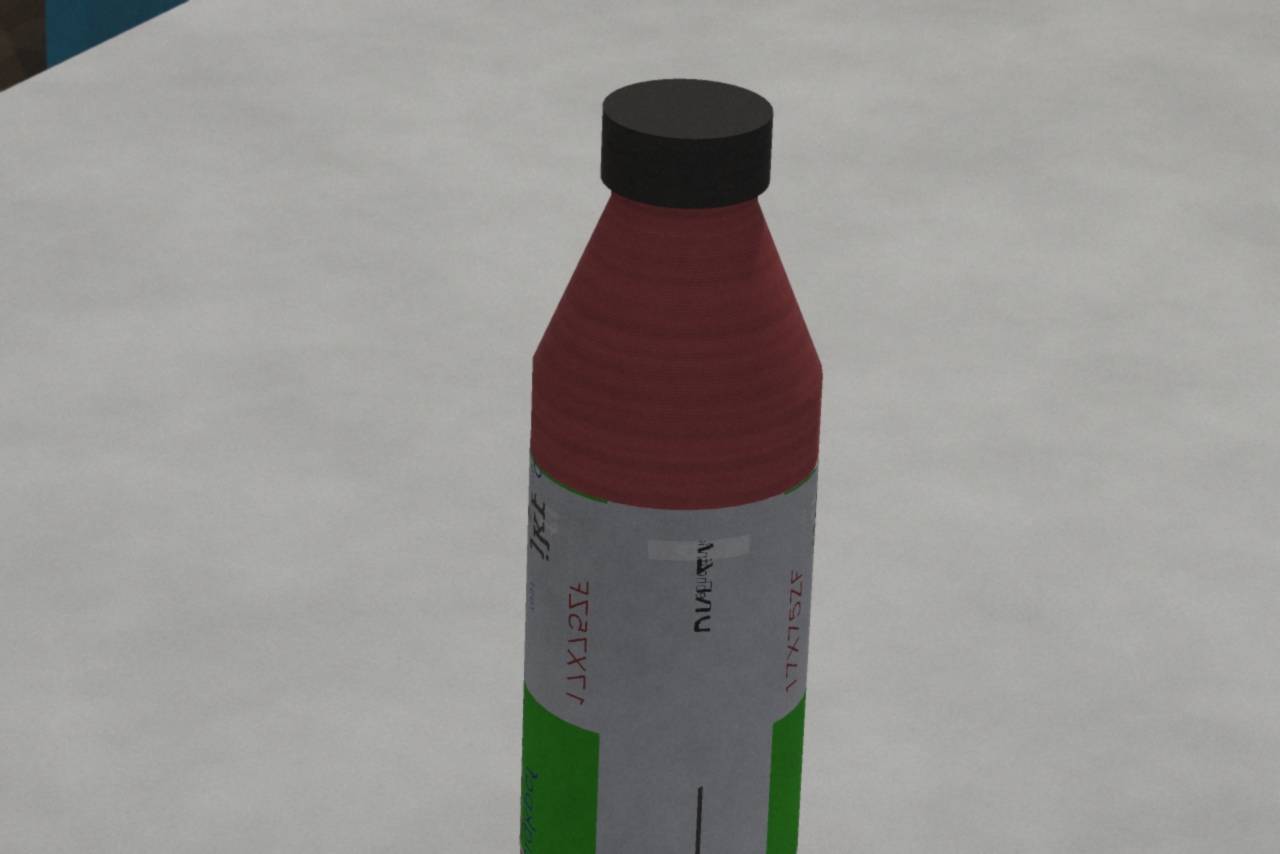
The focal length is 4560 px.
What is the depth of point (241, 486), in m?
1.030
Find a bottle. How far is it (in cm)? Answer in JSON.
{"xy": [671, 502], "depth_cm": 80.1}
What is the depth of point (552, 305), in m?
1.131
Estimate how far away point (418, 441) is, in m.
1.055
